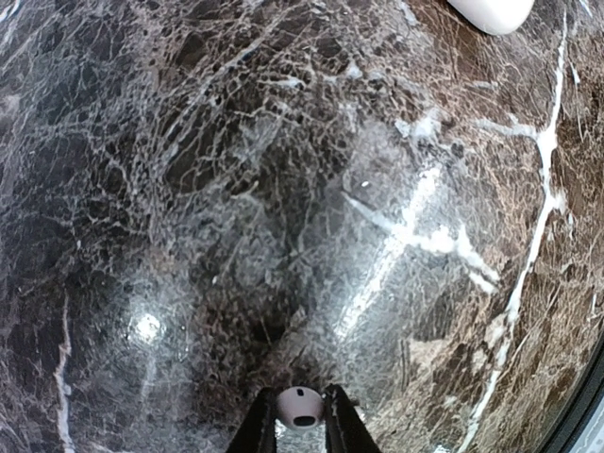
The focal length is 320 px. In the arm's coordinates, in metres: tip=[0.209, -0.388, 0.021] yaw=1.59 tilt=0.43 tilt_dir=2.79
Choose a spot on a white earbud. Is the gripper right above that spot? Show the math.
White earbud: at (298, 403)
Going straight down, the gripper lands at: (298, 390)
Gap right in the picture ~ -0.003 m
Gap up in the picture ~ 0.005 m (as if seen from straight overhead; perspective puts the point's pixel below the landing spot)
Picture right, in the arm's axes = (cos(yaw), sin(yaw)) = (cos(1.59), sin(1.59)) = (-0.019, 1.000)
Picture up, in the arm's axes = (-sin(yaw), cos(yaw)) = (-1.000, -0.019)
Move = gap right * picture right + gap up * picture up = -0.003 * (-0.019, 1.000) + 0.005 * (-1.000, -0.019) = (-0.005, -0.003) m
New position = tip + move = (0.209, -0.388) + (-0.005, -0.003) = (0.204, -0.391) m
Length of the move = sqrt((-0.005)**2 + (-0.003)**2) = 0.006 m
Lined up (within 0.02 m)? 0.006 < 0.02, so yes
